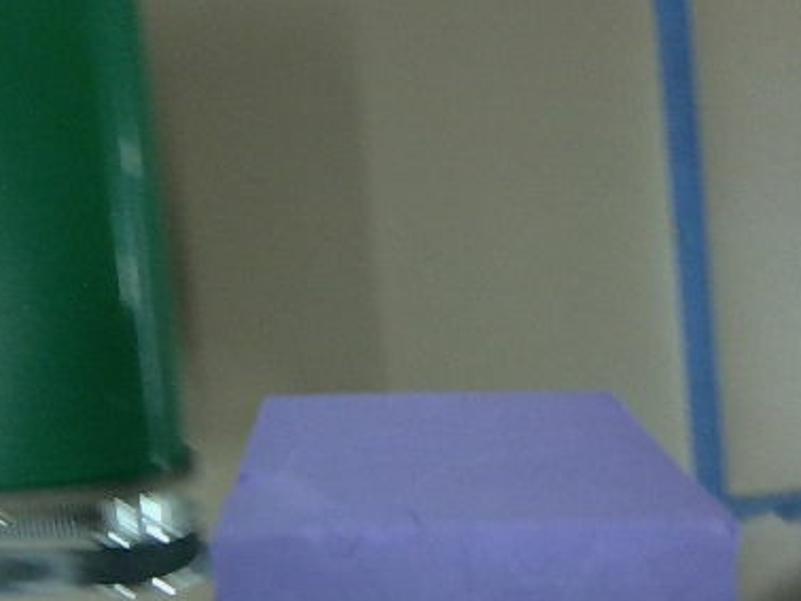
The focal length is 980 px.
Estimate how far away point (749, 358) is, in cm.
29.8
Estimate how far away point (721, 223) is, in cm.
29.4
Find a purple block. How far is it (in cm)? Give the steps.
Position in the image: (473, 568)
Endpoints: (215, 575), (736, 575)
Size in the image = 736 − 215 = 521 px
Real size ≈ 6.1 cm
Distance = focal length × real size / size in the image = 980 × 6.1 / 521 = 11.5 cm
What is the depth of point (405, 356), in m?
0.30
